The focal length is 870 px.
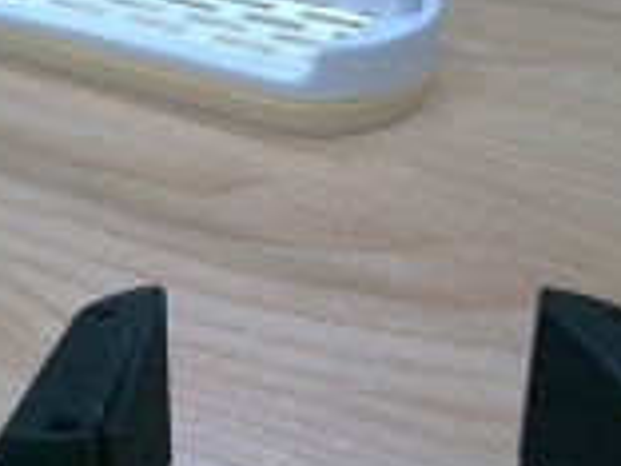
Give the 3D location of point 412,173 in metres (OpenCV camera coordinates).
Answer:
(0.027, -0.015, 0.233)

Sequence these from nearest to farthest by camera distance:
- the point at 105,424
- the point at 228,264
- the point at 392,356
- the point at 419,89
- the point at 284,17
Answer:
the point at 105,424
the point at 392,356
the point at 228,264
the point at 419,89
the point at 284,17

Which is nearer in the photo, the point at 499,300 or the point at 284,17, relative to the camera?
the point at 499,300

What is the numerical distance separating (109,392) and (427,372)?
0.110 m

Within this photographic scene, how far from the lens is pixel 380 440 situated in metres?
0.164

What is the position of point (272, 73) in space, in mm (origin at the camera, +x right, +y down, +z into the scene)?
(-11, -43, 242)

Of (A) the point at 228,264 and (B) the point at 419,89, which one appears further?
(B) the point at 419,89

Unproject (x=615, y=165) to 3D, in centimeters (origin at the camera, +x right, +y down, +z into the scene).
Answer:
(8.1, -1.7, 23.6)

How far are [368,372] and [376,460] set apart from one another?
0.073ft

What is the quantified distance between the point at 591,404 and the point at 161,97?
19.9 cm

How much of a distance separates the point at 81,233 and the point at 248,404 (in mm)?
71

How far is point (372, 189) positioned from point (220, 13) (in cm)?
9.0

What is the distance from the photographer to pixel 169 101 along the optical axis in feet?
0.861

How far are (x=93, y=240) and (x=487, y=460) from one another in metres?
0.109

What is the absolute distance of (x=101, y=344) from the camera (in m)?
0.087

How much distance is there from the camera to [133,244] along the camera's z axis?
0.211m

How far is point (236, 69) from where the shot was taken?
0.245m

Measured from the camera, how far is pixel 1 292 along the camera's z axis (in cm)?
19.7

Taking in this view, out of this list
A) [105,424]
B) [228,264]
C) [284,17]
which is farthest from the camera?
[284,17]

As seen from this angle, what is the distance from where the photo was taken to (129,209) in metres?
0.222

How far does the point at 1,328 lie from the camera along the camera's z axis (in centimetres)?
18.8

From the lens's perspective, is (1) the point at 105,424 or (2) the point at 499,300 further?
(2) the point at 499,300

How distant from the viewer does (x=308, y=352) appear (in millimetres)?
182
